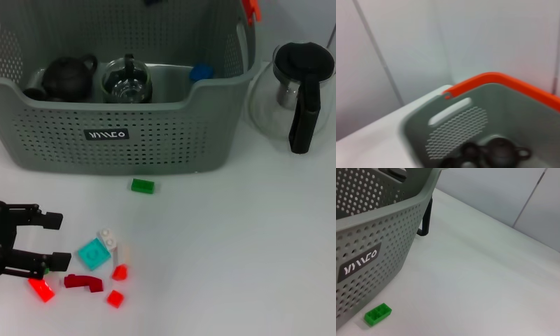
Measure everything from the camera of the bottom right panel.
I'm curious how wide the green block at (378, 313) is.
Probably around 18 millimeters.
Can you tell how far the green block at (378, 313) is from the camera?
Roughly 309 millimeters.
